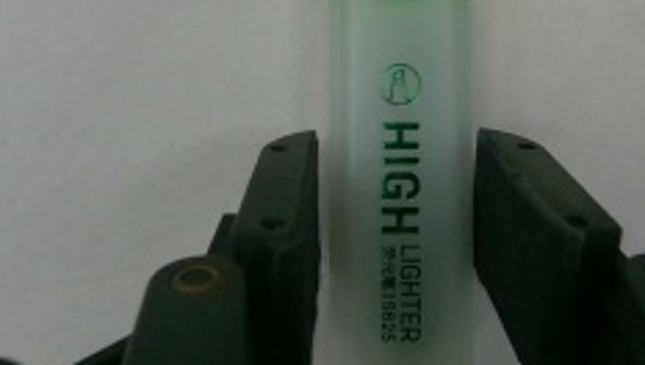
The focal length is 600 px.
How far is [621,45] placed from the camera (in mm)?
110

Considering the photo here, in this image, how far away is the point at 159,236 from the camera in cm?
11.9

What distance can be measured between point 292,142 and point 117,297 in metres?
0.051

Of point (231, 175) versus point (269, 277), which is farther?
point (231, 175)

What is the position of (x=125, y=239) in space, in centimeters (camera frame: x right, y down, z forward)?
(-3.8, 1.1, 12.0)

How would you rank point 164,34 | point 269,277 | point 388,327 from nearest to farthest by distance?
1. point 269,277
2. point 388,327
3. point 164,34

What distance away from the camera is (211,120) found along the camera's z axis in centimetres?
11.7

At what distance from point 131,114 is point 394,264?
0.193ft

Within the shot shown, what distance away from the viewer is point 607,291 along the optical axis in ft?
0.218

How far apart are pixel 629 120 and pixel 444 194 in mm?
42

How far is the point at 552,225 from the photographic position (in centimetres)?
6.8

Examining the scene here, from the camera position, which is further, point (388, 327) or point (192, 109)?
point (192, 109)

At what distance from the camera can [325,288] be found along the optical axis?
0.102 meters

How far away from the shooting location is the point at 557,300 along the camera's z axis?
0.224 feet

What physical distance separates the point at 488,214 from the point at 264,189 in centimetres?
3.4

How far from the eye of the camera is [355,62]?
10.2 centimetres

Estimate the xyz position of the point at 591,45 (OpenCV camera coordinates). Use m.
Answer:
(0.051, -0.026, 0.110)

